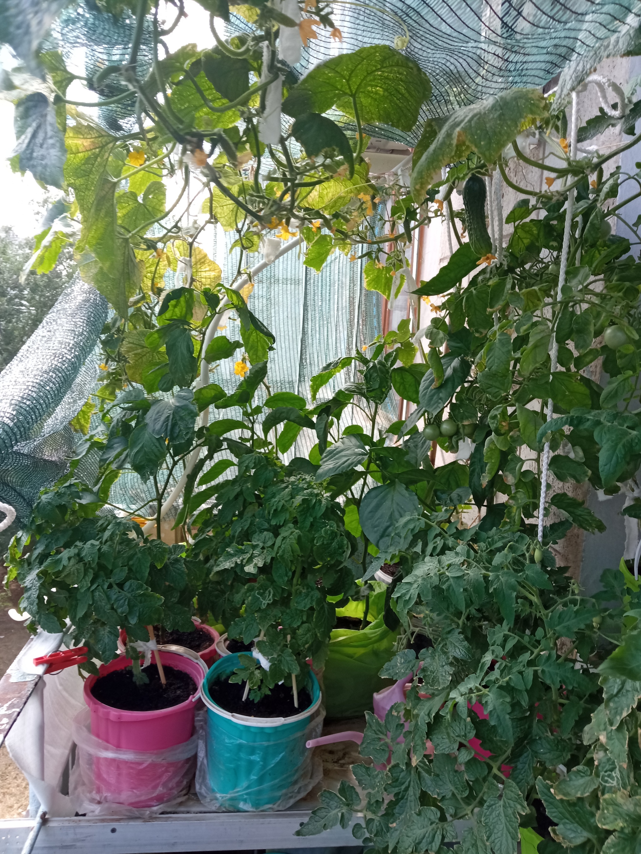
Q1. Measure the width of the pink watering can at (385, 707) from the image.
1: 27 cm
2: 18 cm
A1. 2

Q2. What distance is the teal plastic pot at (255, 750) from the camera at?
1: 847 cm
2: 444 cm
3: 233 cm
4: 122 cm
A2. 4

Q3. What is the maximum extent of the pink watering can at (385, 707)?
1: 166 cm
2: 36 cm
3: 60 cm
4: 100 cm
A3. 2

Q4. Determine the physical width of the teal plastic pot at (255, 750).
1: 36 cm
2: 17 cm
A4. 2

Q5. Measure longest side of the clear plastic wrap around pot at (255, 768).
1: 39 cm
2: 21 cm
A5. 2

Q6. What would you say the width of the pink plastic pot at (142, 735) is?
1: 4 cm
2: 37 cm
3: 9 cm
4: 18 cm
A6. 4

